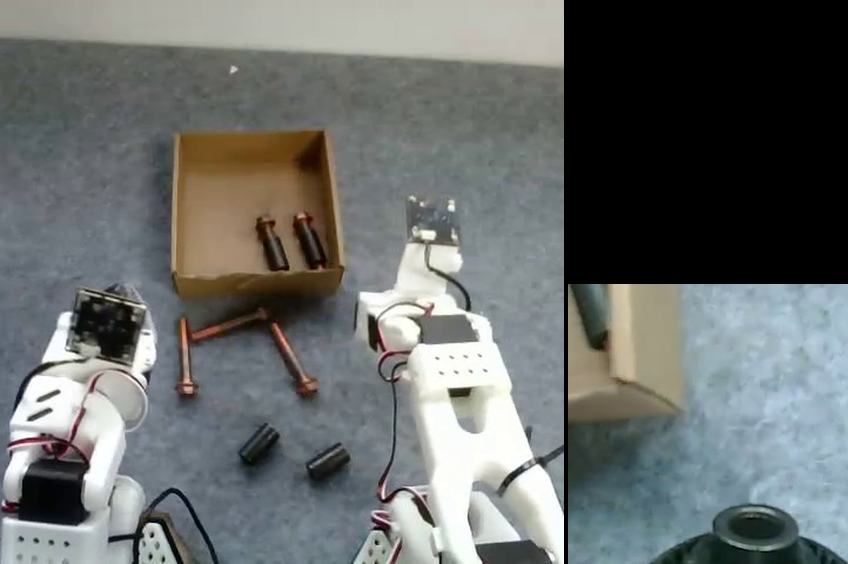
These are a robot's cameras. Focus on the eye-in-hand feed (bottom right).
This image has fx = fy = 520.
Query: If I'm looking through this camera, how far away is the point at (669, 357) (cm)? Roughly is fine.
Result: ~16 cm
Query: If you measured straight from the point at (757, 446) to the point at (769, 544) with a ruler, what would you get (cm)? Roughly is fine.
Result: ~7 cm
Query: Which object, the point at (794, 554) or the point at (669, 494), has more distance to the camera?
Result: the point at (669, 494)
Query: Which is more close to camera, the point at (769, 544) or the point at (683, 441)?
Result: the point at (769, 544)
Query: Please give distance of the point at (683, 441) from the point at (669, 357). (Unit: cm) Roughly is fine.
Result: ~3 cm
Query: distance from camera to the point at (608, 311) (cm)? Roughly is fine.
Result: ~17 cm
